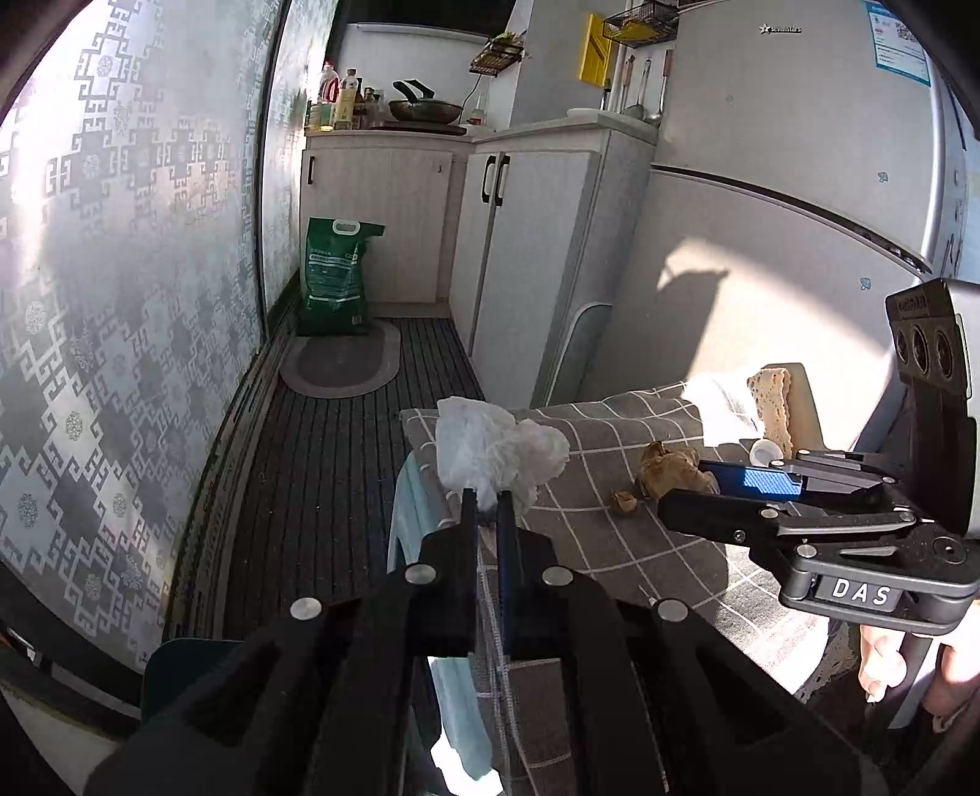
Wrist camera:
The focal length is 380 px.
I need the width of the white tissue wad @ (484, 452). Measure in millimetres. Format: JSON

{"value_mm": 43}

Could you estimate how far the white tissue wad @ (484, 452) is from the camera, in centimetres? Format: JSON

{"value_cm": 12}

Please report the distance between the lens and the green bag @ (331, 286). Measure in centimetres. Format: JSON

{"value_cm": 117}

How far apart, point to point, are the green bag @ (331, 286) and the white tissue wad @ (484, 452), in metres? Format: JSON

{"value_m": 1.24}

